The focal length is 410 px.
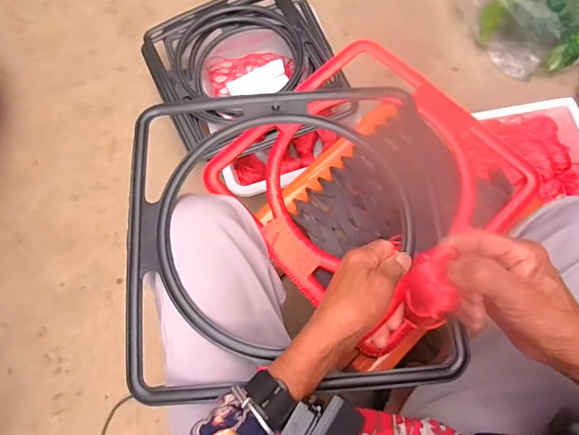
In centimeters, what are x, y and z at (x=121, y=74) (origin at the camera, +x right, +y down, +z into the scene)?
(-41.1, -34.9, 100.3)

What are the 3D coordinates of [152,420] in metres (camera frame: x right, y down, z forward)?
(-0.251, 0.371, 0.752)

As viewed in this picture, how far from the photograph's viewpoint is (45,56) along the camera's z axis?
101.4 centimetres

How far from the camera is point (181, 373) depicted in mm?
410

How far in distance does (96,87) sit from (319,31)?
54.9 centimetres

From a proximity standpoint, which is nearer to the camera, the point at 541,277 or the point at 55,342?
the point at 541,277

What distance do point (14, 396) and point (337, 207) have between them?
71.4 centimetres

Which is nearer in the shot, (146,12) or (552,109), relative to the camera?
(552,109)

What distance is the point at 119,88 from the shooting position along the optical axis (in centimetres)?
99.2

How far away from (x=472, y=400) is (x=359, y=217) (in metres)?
0.243

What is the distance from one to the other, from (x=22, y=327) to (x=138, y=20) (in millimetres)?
768

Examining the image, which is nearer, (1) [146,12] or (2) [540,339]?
(2) [540,339]

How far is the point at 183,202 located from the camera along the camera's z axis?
0.437 metres

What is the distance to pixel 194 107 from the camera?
478 mm

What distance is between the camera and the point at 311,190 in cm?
54.7

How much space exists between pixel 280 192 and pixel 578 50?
33.41 inches

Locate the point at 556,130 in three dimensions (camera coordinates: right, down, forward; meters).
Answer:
(0.519, -0.169, 0.797)

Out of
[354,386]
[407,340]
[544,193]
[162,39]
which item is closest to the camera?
[354,386]

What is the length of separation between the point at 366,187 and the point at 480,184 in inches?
5.98

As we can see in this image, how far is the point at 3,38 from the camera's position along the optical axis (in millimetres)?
1036

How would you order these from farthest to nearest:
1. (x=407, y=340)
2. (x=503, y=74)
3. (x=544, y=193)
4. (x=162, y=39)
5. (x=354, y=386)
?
1. (x=503, y=74)
2. (x=162, y=39)
3. (x=544, y=193)
4. (x=407, y=340)
5. (x=354, y=386)

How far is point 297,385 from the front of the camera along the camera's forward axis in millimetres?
321

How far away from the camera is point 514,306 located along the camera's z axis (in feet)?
0.994
